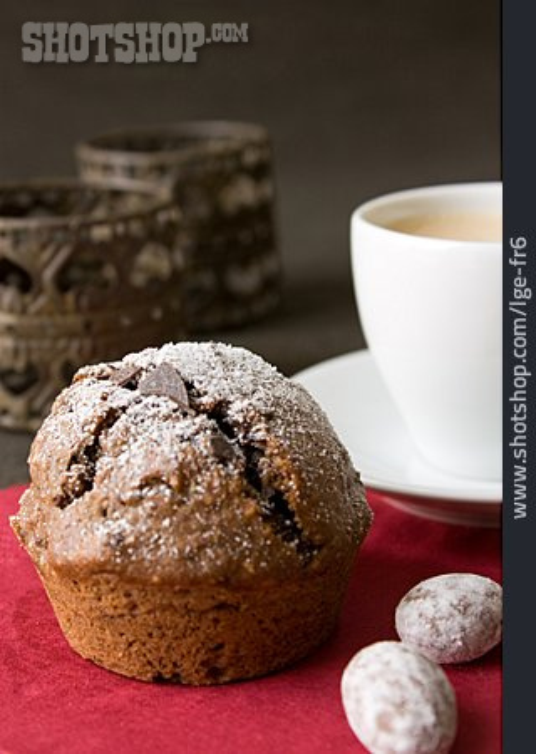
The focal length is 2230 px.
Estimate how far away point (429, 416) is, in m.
0.529
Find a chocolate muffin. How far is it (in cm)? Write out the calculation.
Position in the image: (190, 515)
Endpoints: (76, 374), (304, 655)
Apparent size = √((304 - 76)² + (655 - 374)²) = 362 px
Physical size ≈ 6.9 cm
Depth = focal length · physical size / apparent size = 2230 · 6.9 / 362 = 42.5 cm
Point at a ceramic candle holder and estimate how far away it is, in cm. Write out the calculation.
Position in the image: (208, 208)
Endpoints: (156, 128), (268, 310)
Apparent size = √((268 - 156)² + (310 - 128)²) = 214 px
Physical size ≈ 7.1 cm
Depth = focal length · physical size / apparent size = 2230 · 7.1 / 214 = 74.0 cm
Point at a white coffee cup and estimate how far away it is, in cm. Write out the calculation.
Position in the image: (436, 324)
Endpoints: (412, 190), (466, 475)
Apparent size = √((466 - 412)² + (475 - 190)²) = 290 px
Physical size ≈ 6.8 cm
Depth = focal length · physical size / apparent size = 2230 · 6.8 / 290 = 52.3 cm
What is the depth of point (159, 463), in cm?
41.8
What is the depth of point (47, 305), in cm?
62.5
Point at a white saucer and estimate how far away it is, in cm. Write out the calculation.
Position in the image: (394, 446)
Endpoints: (310, 367), (496, 525)
Apparent size = √((496 - 310)² + (525 - 367)²) = 244 px
Physical size ≈ 5.8 cm
Depth = focal length · physical size / apparent size = 2230 · 5.8 / 244 = 53.0 cm
